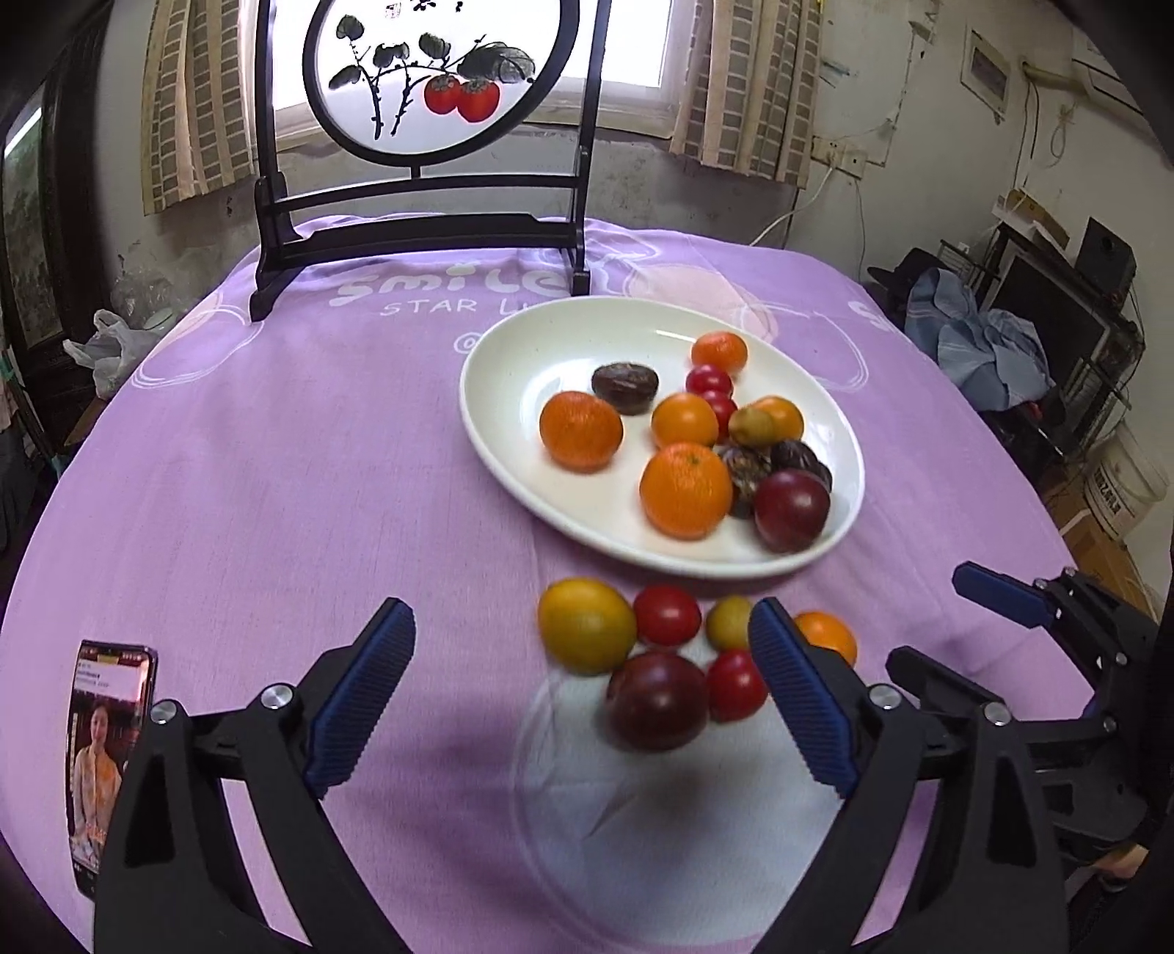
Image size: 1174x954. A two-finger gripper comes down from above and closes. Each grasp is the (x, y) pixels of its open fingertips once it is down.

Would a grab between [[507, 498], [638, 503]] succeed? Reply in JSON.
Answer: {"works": false, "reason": "misses"}

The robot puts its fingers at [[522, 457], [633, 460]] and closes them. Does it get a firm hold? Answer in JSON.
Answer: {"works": true}

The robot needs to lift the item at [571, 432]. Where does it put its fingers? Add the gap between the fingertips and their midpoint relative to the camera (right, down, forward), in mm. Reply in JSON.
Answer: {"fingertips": [[518, 444], [637, 457]], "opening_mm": 65, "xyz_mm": [-1, -18, 245]}

